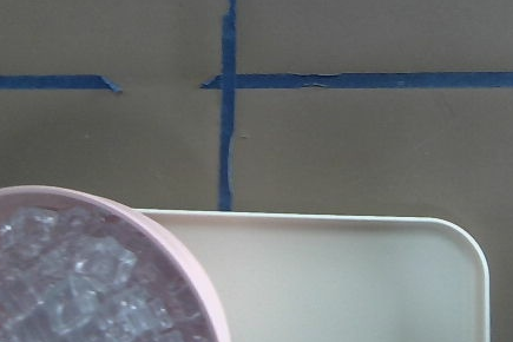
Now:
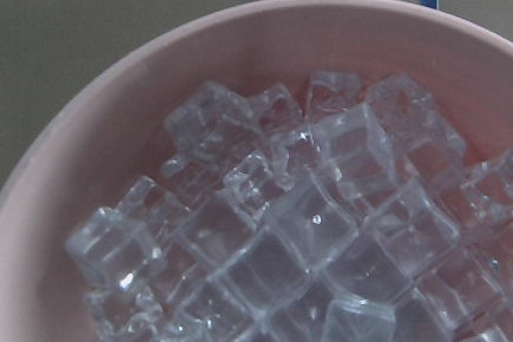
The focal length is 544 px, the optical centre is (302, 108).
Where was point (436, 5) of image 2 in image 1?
[230, 144]
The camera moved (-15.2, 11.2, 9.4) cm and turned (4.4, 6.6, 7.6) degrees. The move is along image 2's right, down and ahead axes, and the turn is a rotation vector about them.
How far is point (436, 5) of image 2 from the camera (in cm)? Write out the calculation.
In image 1: (230, 144)
Lens distortion: small
Without the rotation = (230, 144) rotated by (-4.4, -6.6, -7.6) degrees = (173, 201)
Shift in x = 173 − 436 = -263 px
Pixels from centre = 173 − 302 = -129 px
Depth = (focal length × move right − pixels from centre × move ahead) / shift = (544 × (-15.2) − (-129) × 9.4) / (-263) = (-8268.8 − (-1212.6)) / (-263) = -7056.2 / (-263) = 26.8 cm
